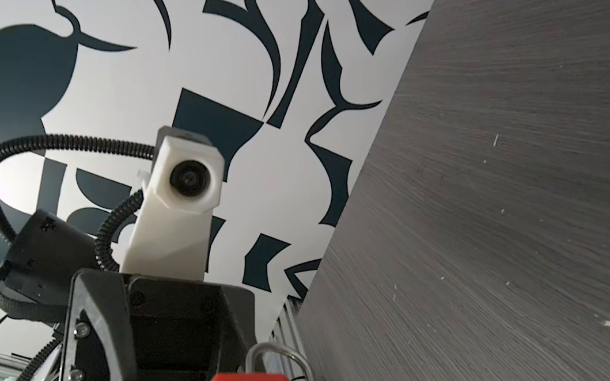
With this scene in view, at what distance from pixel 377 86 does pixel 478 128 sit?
28.6 centimetres

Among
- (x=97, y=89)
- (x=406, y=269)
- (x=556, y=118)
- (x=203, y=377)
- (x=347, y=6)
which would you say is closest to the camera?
(x=203, y=377)

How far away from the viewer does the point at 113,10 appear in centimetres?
55.1

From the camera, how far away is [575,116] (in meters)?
0.308

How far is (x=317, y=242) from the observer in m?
0.708

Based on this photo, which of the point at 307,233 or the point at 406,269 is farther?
the point at 307,233

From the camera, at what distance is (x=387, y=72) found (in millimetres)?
662

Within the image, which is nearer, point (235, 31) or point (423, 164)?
point (423, 164)

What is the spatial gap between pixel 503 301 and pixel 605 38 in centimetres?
18.0

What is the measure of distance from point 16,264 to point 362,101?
1.780ft

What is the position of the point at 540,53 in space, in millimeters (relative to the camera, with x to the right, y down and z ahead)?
(186, -98, 363)

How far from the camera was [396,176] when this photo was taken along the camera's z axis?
50.6cm

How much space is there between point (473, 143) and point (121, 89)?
0.474 m

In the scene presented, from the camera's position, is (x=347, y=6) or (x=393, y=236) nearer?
(x=393, y=236)

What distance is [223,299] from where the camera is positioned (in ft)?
0.683

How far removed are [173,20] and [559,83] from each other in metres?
0.472

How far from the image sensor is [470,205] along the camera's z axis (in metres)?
0.368

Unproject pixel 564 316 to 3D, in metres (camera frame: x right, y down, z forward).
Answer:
(0.157, 0.075, 0.253)

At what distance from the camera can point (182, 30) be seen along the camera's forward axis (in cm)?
58.0

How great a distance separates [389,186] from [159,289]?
0.370 metres

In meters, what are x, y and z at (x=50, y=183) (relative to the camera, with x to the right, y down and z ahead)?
(-0.404, -0.011, 0.575)

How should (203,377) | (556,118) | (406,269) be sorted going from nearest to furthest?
1. (203,377)
2. (556,118)
3. (406,269)

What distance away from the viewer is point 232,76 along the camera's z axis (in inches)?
24.05
